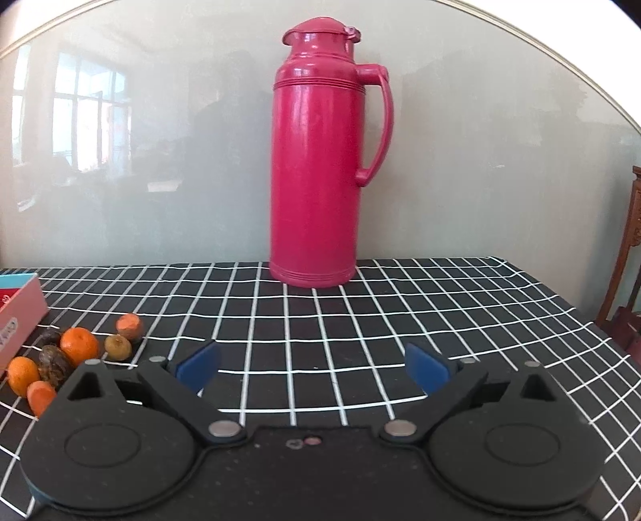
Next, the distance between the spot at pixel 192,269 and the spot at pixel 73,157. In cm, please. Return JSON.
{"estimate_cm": 33.8}
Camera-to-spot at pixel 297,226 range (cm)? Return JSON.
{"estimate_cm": 39.3}
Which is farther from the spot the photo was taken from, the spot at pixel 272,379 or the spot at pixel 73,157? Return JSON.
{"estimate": "spot at pixel 73,157"}
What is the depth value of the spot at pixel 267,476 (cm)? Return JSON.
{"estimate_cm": 4.3}
